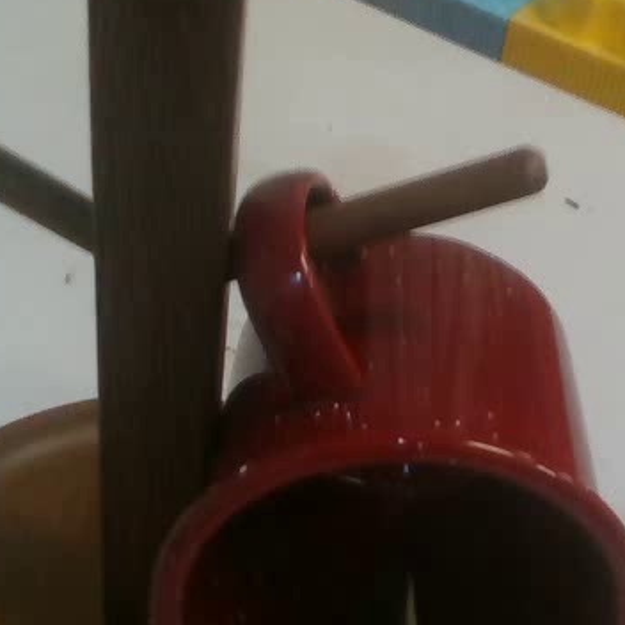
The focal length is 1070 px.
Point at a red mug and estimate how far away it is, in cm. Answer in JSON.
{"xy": [407, 435], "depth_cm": 19.9}
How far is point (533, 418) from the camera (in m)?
0.215
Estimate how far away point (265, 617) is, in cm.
26.4
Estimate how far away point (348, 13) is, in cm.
59.0
